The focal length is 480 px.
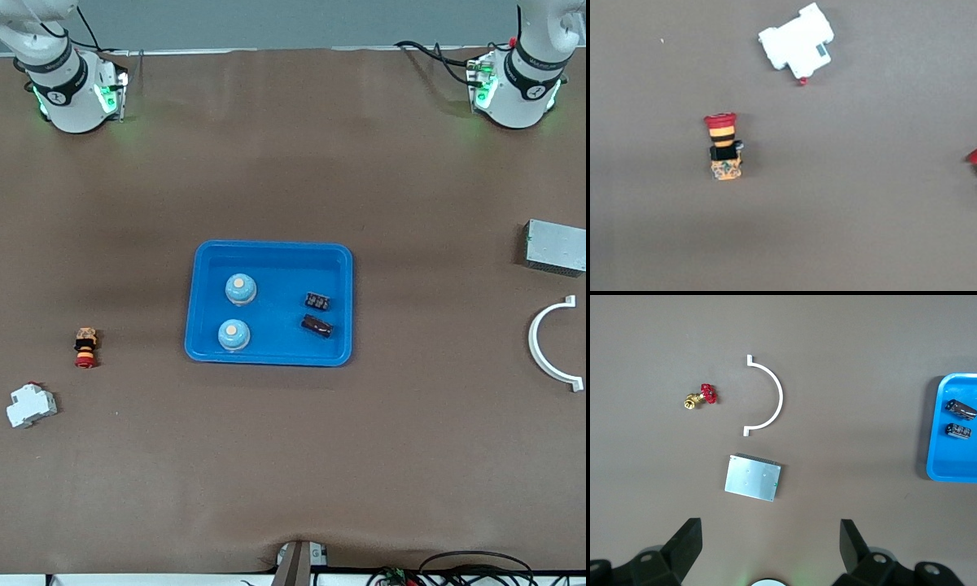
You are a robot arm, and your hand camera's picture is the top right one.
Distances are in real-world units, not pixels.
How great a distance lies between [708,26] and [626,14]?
0.325ft

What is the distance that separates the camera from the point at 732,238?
0.608m

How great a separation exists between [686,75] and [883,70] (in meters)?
0.237

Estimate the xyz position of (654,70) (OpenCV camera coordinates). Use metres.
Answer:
(-0.156, -0.090, 0.593)

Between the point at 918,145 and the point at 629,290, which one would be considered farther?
the point at 629,290

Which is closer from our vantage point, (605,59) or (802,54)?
(802,54)

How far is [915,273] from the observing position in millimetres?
597

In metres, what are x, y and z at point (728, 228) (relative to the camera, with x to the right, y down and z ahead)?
(-0.067, 0.105, 0.607)

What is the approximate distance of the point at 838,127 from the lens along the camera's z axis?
0.585 metres

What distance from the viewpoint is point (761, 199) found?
601mm

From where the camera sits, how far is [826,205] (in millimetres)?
596

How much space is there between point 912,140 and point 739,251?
25.6cm

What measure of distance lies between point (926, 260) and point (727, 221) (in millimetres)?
253

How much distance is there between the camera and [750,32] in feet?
1.903

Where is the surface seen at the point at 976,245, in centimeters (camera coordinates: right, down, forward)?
(24.0, 12.4, 58.7)

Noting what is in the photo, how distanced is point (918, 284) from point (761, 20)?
37.8 cm

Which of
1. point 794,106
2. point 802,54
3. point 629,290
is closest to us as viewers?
point 802,54

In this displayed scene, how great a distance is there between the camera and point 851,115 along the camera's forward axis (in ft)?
1.909

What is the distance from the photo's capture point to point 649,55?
591mm

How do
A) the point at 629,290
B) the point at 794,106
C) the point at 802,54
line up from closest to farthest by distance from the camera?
the point at 802,54 → the point at 794,106 → the point at 629,290

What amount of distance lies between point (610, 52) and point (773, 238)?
30.1 cm

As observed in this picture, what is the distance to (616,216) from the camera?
24.26 inches
